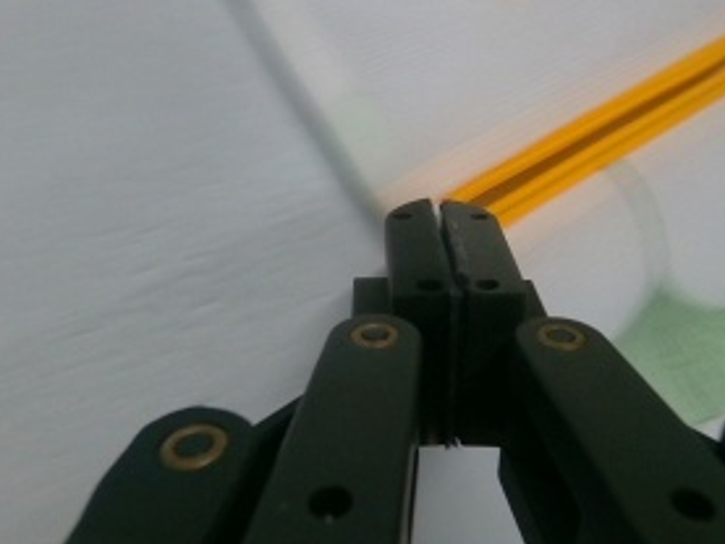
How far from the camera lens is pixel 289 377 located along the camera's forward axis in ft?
0.36

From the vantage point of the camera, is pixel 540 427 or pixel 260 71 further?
pixel 260 71

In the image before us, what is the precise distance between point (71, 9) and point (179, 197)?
44 millimetres

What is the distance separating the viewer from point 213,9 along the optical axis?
123 millimetres

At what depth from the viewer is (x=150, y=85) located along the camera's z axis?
0.12 m

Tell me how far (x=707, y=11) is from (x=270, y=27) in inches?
4.87

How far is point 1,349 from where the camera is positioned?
0.344 feet

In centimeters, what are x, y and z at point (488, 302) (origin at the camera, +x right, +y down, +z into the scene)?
(1.7, 0.4, 7.6)

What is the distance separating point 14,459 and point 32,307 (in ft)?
0.09

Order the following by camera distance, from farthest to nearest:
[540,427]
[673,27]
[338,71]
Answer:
[673,27], [338,71], [540,427]

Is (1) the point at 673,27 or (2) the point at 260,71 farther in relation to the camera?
(1) the point at 673,27

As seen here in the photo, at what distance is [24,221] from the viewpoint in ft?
0.36

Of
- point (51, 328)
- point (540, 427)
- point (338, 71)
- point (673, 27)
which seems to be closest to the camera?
point (540, 427)

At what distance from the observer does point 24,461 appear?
103mm

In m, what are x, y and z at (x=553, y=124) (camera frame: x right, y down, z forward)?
(0.047, -0.037, 0.137)

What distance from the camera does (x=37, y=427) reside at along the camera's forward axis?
0.342 ft

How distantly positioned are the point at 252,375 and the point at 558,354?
0.07 m

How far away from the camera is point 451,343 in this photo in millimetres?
80

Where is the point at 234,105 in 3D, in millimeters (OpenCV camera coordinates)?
(-27, -35, 121)

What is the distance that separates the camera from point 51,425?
10.5cm

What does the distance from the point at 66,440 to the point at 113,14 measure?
0.08 meters

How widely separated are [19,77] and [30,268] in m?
0.04

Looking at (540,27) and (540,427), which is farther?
(540,27)
